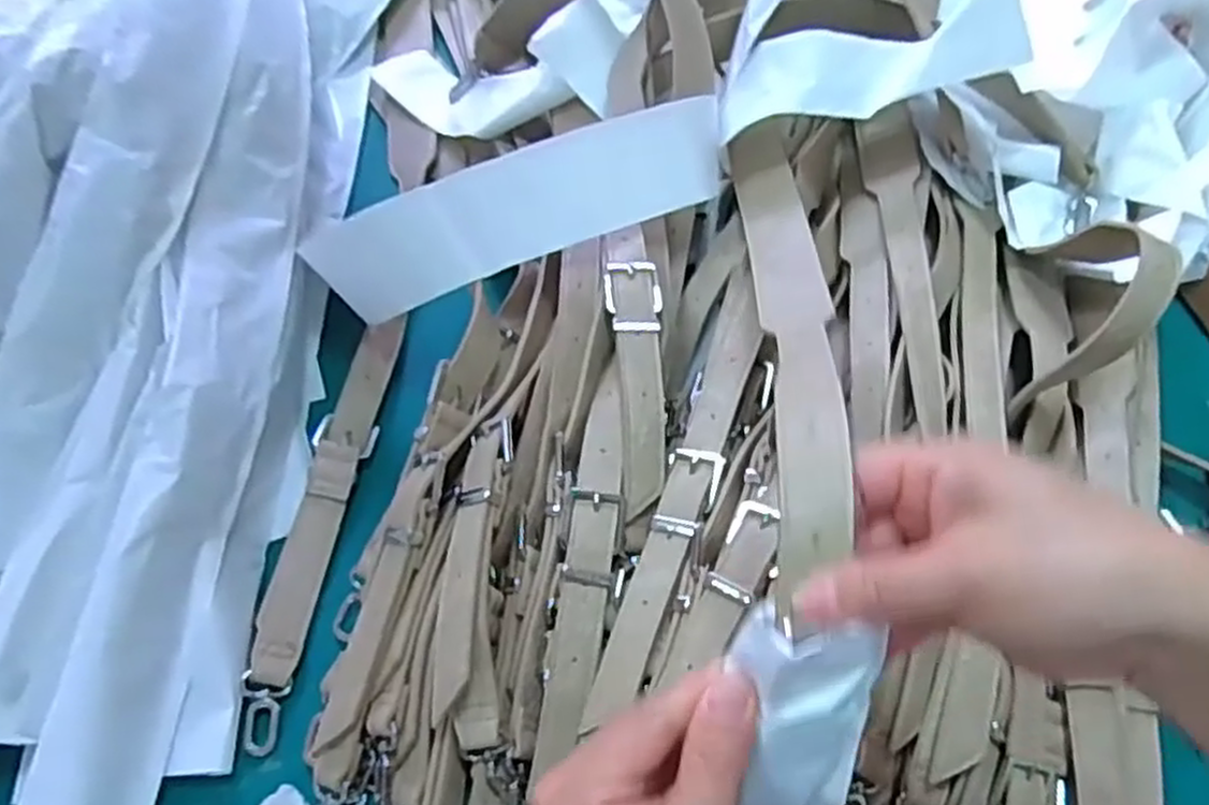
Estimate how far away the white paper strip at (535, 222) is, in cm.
51.5
